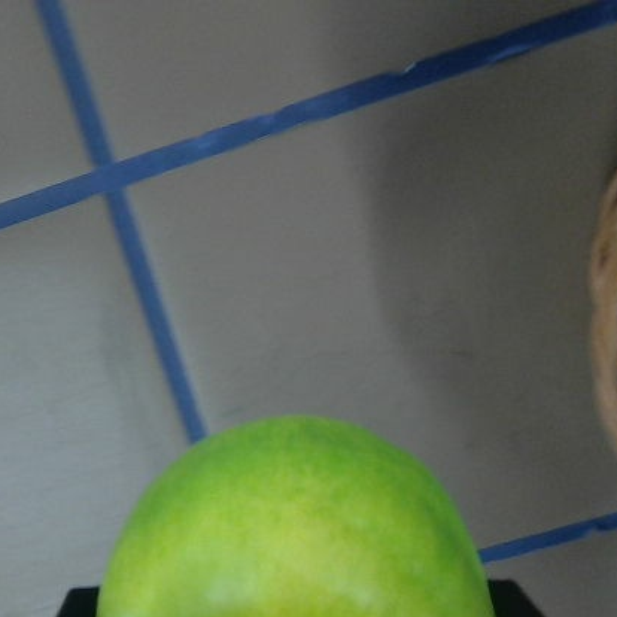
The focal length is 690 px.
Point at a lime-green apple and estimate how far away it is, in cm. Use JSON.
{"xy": [295, 573], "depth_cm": 12.2}
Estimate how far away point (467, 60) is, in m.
0.278
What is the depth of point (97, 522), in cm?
34.9
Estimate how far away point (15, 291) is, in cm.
30.8
